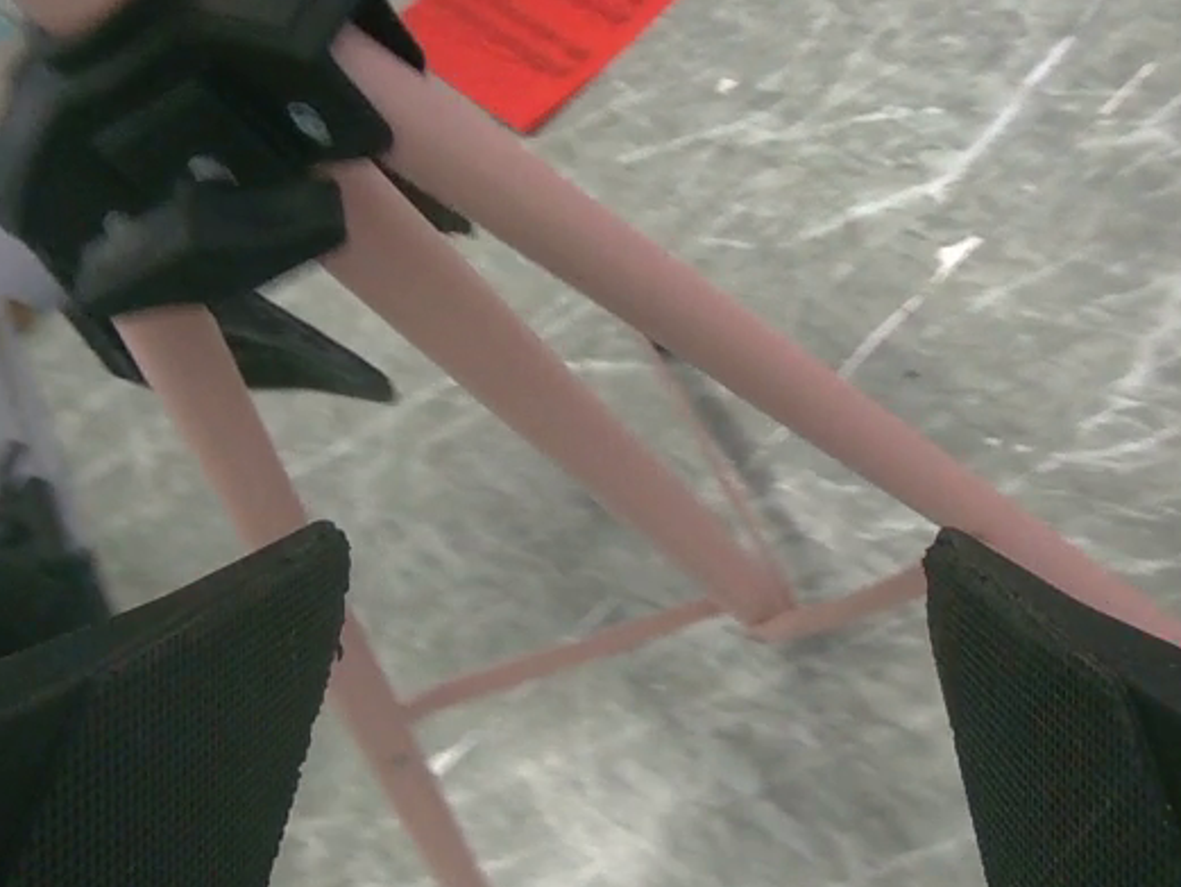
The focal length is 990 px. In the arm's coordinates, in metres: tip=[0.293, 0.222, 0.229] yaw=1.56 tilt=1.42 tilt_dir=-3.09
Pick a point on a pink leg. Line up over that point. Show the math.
Pink leg: pixel (456, 150)
Where the gripper would land: (924, 788)
Offset right in the image ≈ -0.008 m
Offset up in the image ≈ 0.045 m
Image right, in the arm's axes = (cos(yaw), sin(yaw)) = (cos(1.56), sin(1.56)) = (0.011, 1.000)
Image up, in the arm's axes = (-sin(yaw), cos(yaw)) = (-1.000, 0.011)
Move = offset right × image right + offset up × image up = -0.008 × (0.011, 1.000) + 0.045 × (-1.000, 0.011) = (-0.045, -0.008) m
Target = tip + move = (0.293, 0.222) + (-0.045, -0.008) = (0.248, 0.214) m
Length of the move = √((-0.045)² + (-0.008)²) = 0.046 m
Lined up before the move (within 0.02 m)? 0.046 ≥ 0.02, so no
